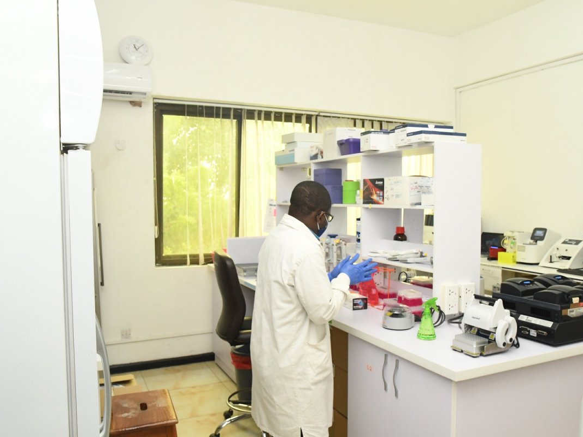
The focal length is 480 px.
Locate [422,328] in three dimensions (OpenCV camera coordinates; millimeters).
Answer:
(589, 497, 2171)

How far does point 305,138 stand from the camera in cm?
382

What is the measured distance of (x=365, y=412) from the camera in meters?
2.26

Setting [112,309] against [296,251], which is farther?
[112,309]

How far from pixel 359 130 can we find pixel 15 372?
272 centimetres

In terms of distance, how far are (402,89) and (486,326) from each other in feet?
11.6

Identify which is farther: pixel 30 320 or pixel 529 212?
pixel 529 212

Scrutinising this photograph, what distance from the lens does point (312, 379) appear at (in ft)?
6.80

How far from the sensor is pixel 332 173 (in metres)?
3.37

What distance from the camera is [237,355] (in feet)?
9.82

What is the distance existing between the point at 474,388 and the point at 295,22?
362cm

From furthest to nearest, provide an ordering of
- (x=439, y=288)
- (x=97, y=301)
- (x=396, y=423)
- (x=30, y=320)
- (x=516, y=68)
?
(x=516, y=68)
(x=97, y=301)
(x=439, y=288)
(x=396, y=423)
(x=30, y=320)

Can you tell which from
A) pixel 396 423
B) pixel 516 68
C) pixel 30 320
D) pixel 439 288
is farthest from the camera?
pixel 516 68

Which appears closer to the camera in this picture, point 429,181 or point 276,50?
point 429,181

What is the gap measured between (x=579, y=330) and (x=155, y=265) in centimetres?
312

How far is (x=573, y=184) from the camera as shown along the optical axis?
13.3 feet

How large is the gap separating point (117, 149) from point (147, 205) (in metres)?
0.51

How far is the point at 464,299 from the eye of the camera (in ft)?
8.11

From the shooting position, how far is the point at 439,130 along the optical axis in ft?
8.20

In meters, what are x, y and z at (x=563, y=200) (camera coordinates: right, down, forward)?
(2.34, -0.16, 4.14)

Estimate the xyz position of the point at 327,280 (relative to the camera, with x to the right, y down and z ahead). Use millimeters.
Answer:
(155, 266, 2066)

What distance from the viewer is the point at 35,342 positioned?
0.91m

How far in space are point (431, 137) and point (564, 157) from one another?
2323 mm
